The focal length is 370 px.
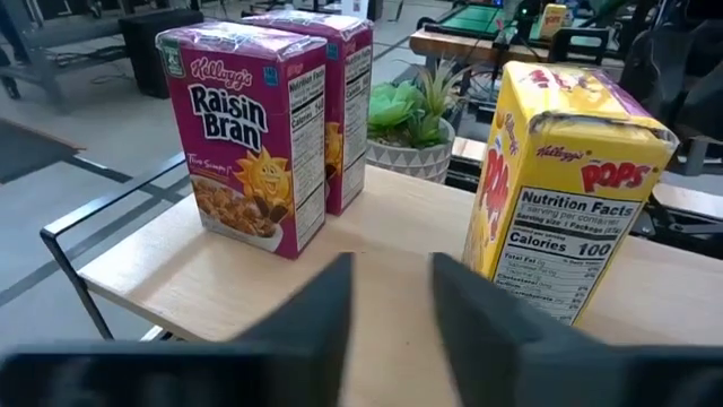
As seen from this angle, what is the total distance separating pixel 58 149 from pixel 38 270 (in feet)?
3.496

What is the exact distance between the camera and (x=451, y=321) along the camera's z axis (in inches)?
3.46

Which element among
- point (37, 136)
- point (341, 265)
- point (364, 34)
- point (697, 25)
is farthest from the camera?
point (37, 136)

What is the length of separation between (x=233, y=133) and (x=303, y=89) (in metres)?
0.045

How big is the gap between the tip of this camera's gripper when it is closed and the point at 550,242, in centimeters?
6.0

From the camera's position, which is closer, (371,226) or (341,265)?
(341,265)

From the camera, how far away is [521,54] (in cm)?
129.1

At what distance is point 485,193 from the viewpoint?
17.0cm

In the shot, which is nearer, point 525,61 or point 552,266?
point 552,266

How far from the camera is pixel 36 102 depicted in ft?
8.628

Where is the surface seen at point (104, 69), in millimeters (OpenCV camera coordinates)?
(-2328, -1228, 3246)

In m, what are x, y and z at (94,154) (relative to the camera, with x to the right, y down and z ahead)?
(-1.569, -0.304, 2.107)

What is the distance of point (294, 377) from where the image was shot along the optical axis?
4.4cm

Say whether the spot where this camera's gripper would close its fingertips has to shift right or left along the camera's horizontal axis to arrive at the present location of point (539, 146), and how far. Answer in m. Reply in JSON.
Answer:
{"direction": "right", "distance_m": 0.043}

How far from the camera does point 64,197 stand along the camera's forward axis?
1774mm

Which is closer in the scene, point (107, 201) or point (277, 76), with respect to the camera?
point (277, 76)

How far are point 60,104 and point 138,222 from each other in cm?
167.6

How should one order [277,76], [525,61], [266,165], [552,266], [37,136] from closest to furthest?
[552,266]
[277,76]
[266,165]
[525,61]
[37,136]

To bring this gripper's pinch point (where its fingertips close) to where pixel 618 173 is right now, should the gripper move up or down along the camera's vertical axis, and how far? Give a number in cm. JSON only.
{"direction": "up", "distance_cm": 2.9}

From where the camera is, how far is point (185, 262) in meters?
0.222

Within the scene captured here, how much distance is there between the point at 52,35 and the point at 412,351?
3.419 m

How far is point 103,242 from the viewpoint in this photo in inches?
60.89

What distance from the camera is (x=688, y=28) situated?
0.242m

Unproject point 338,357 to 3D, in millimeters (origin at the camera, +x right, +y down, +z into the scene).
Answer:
(-6, 33, 79)

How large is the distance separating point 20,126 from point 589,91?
3.192 metres

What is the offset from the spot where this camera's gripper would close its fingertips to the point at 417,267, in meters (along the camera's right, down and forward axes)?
(0.024, 0.020, 0.124)

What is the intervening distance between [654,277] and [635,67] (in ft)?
0.452
